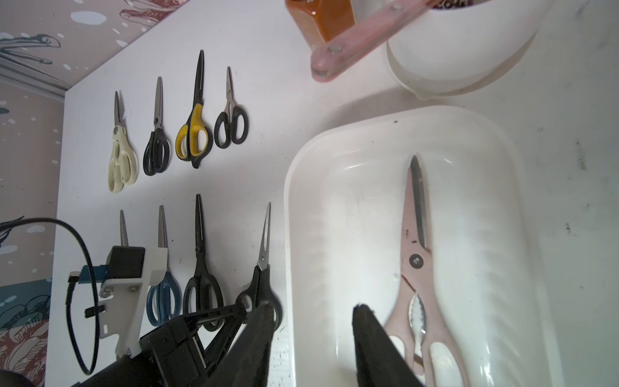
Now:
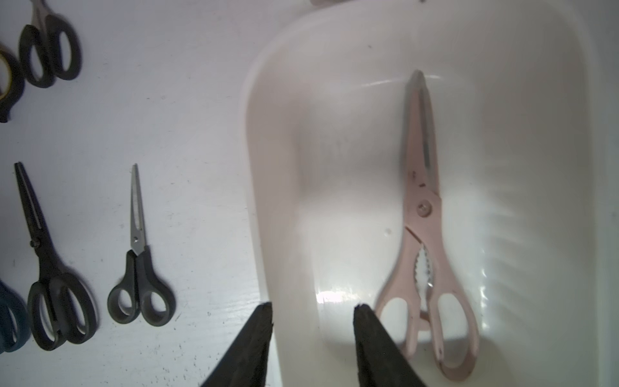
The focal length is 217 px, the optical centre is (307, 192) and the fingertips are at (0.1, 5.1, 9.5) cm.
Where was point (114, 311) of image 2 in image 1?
[240, 311]
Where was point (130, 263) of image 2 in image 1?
[256, 276]
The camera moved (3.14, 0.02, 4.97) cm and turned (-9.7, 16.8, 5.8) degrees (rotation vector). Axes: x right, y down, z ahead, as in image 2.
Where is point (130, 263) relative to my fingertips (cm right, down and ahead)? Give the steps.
Same point in image 1: (256, 276)
Lens distortion: small
Without the rotation = (256, 276) rotated by (9.7, -16.8, -5.8) degrees = (195, 251)
Parallax in x = 195 - 130 = 65 px
Pixels from centre = 195 - 307 = -112 px
Depth = (focal length * move right - pixels from centre * move ahead) / parallax = (217 * 3.14 - (-112) * 4.97) / 65 = (681.38 - (-556.64)) / 65 = 1238.02 / 65 = 19.0 cm
Right of the camera ~ -15.6 cm
Down from the camera ~ 5.9 cm
From the fingertips = (right, down, depth) - fingertips = (-15.6, 5.9, 19.0) - (0.1, 5.1, 9.5) = (-15.7, 0.8, 9.5) cm
Is that point where the fingertips would close? no
